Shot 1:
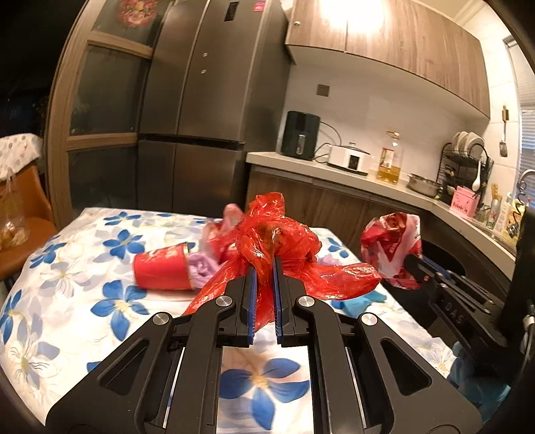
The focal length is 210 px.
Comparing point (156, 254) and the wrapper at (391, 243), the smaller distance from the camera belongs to the wrapper at (391, 243).
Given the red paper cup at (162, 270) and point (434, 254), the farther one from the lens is point (434, 254).
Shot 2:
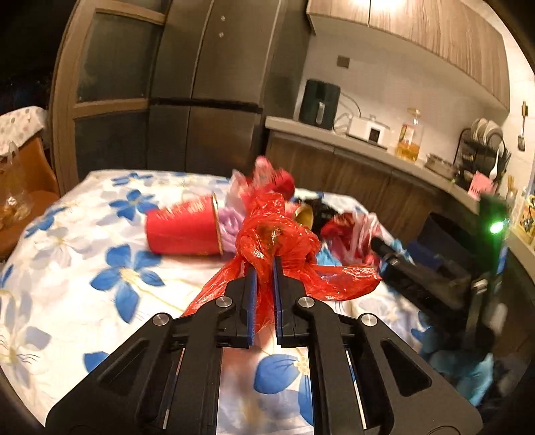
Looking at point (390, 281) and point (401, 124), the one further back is point (401, 124).
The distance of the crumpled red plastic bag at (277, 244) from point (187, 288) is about 0.121 metres.
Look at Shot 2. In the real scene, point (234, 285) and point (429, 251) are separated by 0.237 metres, point to point.
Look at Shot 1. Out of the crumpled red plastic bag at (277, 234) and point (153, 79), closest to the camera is the crumpled red plastic bag at (277, 234).
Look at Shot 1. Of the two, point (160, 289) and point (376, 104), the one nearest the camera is point (160, 289).
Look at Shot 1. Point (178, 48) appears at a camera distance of 0.779 metres.
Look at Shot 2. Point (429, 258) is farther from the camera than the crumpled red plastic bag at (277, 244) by 0.052 metres.
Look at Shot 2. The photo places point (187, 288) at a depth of 0.188 metres.
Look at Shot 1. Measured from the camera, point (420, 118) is 1.086 metres away.
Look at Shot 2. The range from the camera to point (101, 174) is 0.395 metres.
